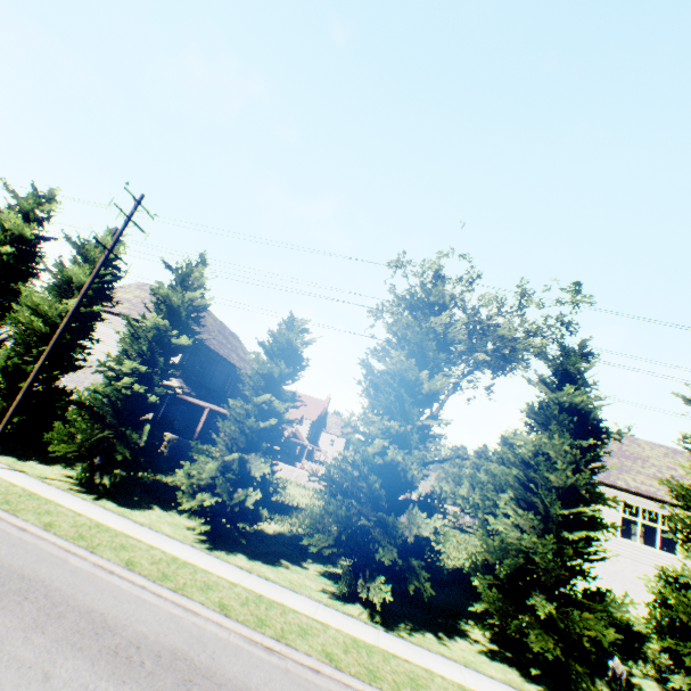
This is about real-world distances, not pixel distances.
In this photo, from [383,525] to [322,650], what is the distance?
4.28 meters

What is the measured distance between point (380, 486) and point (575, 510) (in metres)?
5.91

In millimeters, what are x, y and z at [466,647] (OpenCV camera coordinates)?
(3742, 9365, 11424)

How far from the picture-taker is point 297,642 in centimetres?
816

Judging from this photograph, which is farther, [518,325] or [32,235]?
[518,325]

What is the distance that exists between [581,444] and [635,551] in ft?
44.4

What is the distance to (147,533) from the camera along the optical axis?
11.5 meters

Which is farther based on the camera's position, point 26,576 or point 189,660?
point 26,576

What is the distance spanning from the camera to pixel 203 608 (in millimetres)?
8225

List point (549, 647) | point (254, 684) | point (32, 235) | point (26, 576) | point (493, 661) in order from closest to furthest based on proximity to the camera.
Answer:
point (254, 684) → point (26, 576) → point (549, 647) → point (493, 661) → point (32, 235)

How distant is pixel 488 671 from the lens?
10297 millimetres

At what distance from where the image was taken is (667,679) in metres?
12.6

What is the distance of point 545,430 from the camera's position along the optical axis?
1317cm

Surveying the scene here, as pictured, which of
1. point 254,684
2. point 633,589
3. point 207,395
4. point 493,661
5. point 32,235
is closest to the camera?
point 254,684

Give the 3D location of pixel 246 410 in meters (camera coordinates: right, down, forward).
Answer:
(-3.73, 2.47, 13.74)

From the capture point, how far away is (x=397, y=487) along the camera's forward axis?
1292cm

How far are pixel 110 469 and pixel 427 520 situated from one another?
37.8 feet

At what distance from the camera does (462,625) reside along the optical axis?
13.1 meters

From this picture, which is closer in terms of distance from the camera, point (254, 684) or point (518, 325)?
point (254, 684)

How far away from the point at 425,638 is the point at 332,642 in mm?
4007

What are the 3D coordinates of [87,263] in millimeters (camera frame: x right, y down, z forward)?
(-12720, -4008, 17832)

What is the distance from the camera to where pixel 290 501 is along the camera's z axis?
21.1 m

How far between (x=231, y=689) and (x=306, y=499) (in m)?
17.2
